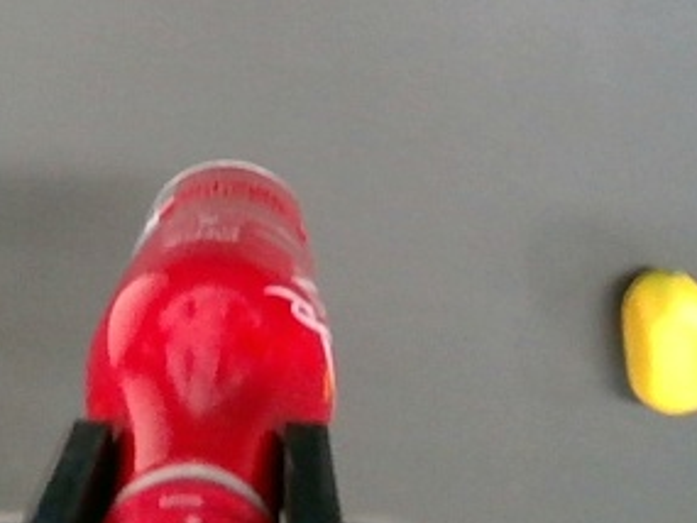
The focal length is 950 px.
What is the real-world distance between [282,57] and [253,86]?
2.3 centimetres

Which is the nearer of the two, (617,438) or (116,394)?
(116,394)

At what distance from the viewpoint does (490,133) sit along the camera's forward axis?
1.764ft

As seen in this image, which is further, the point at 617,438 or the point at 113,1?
the point at 617,438

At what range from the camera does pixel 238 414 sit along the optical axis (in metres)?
0.150

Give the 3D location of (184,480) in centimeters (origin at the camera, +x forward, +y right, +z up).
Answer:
(13.2, -2.3, -3.0)

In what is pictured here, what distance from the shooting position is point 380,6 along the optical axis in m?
0.514

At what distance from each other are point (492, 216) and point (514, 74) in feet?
0.268

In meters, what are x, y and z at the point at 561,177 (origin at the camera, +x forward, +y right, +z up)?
(0.547, 0.119, 0.049)

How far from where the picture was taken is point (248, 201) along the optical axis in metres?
0.223

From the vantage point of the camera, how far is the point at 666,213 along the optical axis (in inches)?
21.89

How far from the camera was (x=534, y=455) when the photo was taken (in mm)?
595

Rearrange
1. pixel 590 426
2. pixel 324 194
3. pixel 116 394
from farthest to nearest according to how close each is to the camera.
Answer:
pixel 590 426, pixel 324 194, pixel 116 394

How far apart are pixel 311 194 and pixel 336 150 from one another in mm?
29

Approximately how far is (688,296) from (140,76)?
1.071ft

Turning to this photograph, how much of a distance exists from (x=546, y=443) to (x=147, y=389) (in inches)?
18.60

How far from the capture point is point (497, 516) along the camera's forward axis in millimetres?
606

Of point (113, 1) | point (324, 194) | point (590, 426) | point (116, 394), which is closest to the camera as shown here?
point (116, 394)

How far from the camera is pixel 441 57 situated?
52.4cm

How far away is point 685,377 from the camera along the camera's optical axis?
21.57 inches

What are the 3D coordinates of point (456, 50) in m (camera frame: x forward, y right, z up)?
(0.523, 0.059, 0.118)

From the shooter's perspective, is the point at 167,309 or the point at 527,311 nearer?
the point at 167,309

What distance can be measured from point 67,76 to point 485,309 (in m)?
0.276
